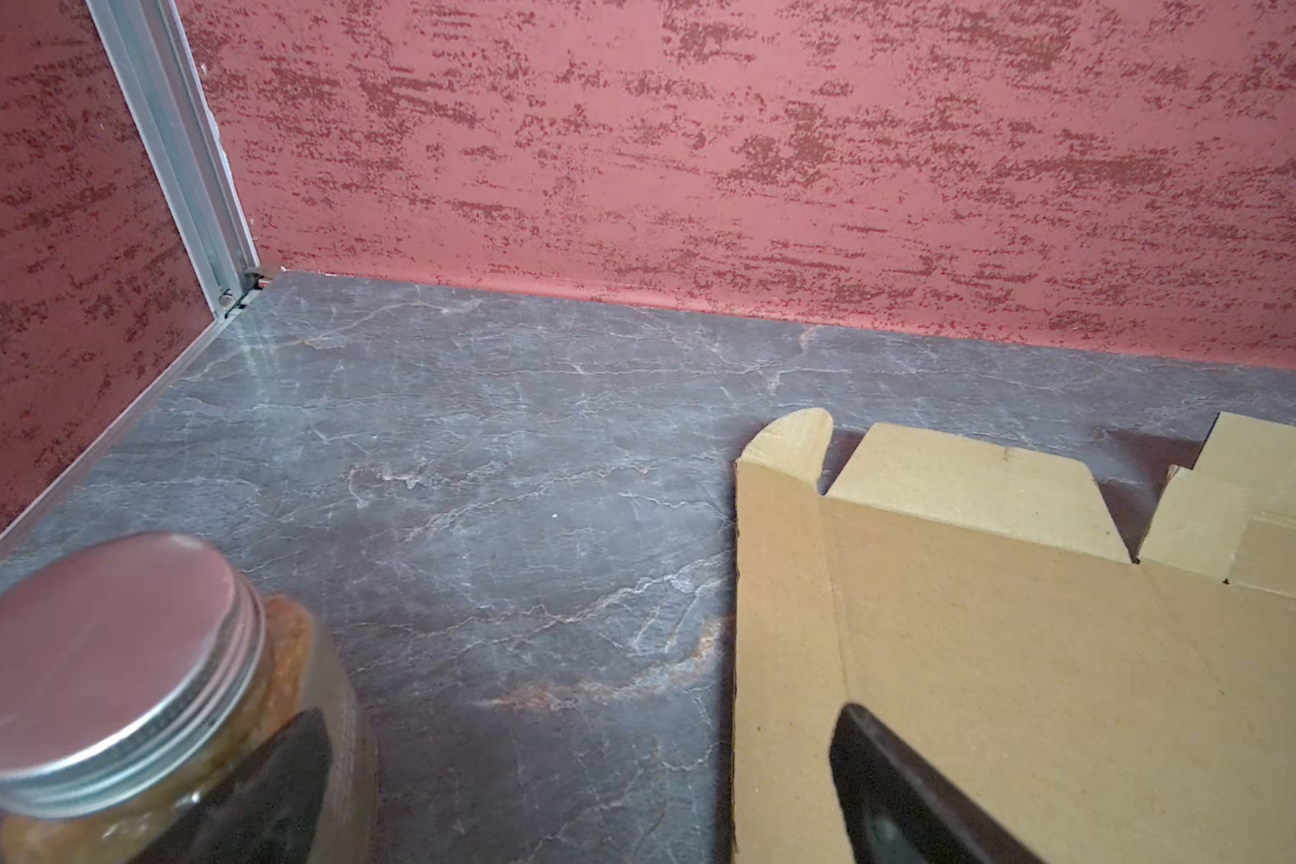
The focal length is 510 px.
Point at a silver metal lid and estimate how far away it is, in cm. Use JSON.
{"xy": [103, 667], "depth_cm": 8.9}
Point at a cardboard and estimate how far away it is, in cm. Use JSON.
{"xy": [1095, 685], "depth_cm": 22.1}
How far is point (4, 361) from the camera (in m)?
0.272
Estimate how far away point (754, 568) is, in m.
0.239
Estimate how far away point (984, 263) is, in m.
0.421
